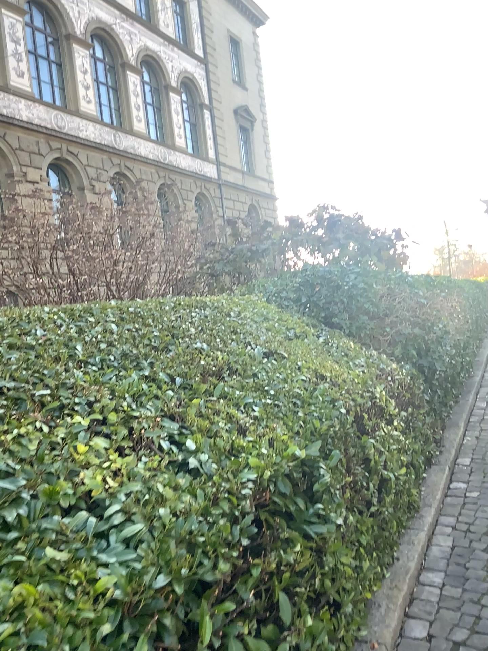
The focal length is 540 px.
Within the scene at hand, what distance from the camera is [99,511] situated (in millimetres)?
1434

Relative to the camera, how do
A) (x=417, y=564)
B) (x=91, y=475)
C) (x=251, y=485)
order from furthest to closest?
1. (x=417, y=564)
2. (x=251, y=485)
3. (x=91, y=475)

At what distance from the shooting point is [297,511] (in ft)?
6.70

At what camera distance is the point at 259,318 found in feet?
12.0

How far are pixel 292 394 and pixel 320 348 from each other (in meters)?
0.93

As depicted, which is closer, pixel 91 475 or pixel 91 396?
pixel 91 475

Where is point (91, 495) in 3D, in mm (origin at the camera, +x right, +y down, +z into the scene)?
(-414, 485, 1476)

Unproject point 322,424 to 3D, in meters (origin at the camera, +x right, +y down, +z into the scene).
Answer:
(0.36, 0.48, 2.42)

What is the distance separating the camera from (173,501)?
59.3 inches

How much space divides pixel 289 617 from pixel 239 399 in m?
0.87

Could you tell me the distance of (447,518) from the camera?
3420 mm

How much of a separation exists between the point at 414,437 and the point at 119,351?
228cm

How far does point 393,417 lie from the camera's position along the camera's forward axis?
3.41 metres

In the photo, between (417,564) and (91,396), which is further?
(417,564)

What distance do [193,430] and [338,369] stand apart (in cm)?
147

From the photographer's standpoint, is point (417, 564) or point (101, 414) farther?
point (417, 564)

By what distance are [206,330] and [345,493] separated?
1.21 meters

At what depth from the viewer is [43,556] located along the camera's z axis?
1234 millimetres

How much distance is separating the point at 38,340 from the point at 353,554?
1.76m

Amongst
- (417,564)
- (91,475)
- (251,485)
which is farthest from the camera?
(417,564)

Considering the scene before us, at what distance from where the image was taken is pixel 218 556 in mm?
1541

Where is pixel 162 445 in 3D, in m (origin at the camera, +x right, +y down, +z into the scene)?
(-0.27, 0.42, 1.78)

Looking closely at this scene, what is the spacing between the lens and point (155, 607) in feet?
4.25
